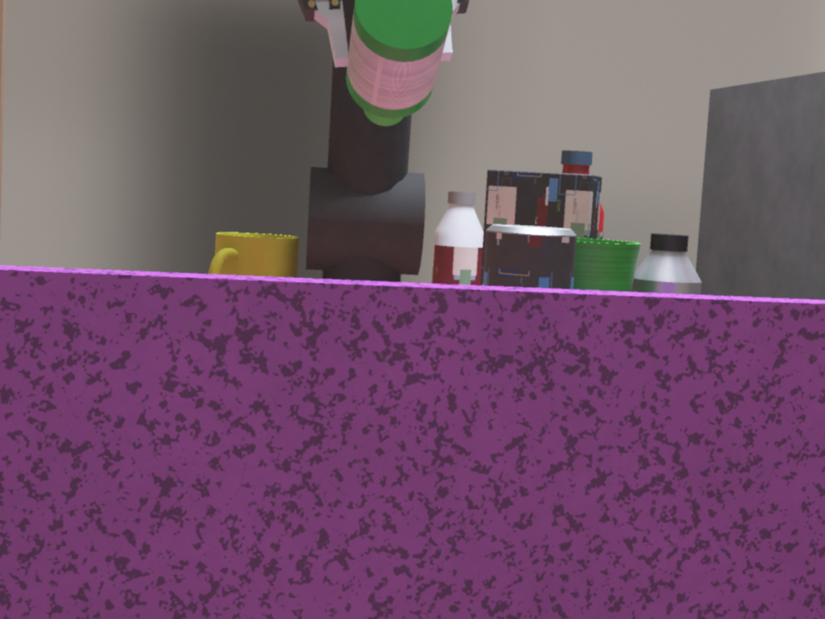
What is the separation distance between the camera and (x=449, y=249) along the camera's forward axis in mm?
1311

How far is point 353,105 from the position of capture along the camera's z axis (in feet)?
3.495

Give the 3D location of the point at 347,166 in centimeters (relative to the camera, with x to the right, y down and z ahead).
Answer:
(-5.7, -12.6, 108.0)

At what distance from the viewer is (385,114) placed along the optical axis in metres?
0.789

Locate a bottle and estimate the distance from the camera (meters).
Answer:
(395, 55), 0.717 meters

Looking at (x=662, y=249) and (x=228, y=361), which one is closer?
(x=228, y=361)

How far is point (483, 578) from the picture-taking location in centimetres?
50.8

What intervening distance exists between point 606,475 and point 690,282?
1.590ft

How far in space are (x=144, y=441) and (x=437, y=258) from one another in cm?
86.4

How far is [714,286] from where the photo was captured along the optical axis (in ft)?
5.945

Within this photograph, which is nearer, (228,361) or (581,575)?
(228,361)

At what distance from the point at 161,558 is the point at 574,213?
2.175 ft

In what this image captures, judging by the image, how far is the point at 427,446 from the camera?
1.631 ft

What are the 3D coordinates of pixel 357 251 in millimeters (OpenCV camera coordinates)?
(-49, -52, 1087)

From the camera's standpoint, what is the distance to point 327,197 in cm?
107.6

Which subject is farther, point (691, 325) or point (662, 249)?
point (662, 249)

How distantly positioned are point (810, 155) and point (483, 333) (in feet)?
3.862

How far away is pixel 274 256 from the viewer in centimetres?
111.9
